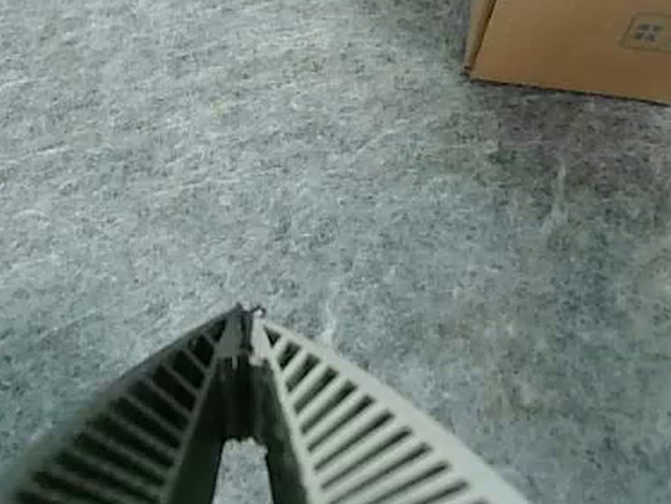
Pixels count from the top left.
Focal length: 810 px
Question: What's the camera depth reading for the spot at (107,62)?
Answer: 22 cm.

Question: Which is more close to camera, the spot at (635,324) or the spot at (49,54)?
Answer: The spot at (635,324).

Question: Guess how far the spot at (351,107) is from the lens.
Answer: 22 cm.

